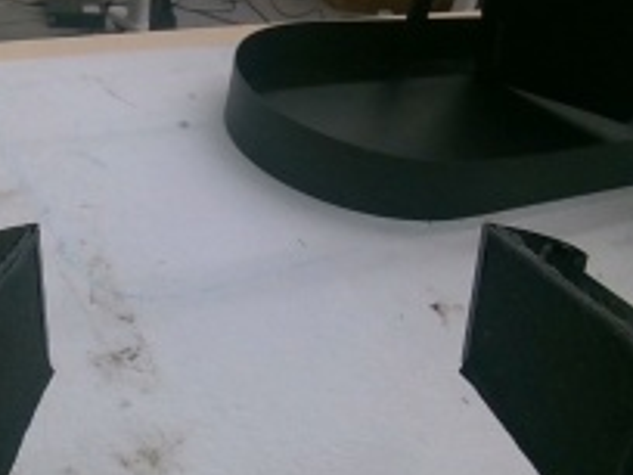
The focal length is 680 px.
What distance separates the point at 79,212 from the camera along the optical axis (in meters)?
0.258

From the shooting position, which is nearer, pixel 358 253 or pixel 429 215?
pixel 358 253

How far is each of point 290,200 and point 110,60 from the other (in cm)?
16.0

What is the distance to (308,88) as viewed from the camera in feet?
1.305

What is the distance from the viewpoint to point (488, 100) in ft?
1.445

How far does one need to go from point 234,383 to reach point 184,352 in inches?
0.76

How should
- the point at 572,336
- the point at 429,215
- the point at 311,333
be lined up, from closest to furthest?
the point at 572,336 < the point at 311,333 < the point at 429,215

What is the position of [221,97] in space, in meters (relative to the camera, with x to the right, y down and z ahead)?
(-0.053, -0.077, 0.370)

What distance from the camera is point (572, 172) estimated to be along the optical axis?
34.0cm

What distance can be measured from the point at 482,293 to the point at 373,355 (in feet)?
0.394

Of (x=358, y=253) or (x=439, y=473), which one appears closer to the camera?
(x=439, y=473)

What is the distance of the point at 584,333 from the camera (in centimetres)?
8.7

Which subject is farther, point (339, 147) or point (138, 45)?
point (138, 45)

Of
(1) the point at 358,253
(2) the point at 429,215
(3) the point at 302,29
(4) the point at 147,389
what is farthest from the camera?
(3) the point at 302,29

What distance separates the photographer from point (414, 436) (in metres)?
0.209

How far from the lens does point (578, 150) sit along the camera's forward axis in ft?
1.088

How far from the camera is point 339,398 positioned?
0.212m

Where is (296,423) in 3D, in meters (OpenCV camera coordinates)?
(-0.006, 0.055, 0.201)

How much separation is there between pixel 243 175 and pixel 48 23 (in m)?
1.995

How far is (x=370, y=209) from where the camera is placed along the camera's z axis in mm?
302

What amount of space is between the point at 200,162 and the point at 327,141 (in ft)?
0.201

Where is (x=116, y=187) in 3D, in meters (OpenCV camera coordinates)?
(-0.085, -0.021, 0.278)

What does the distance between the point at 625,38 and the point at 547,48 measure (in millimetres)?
42
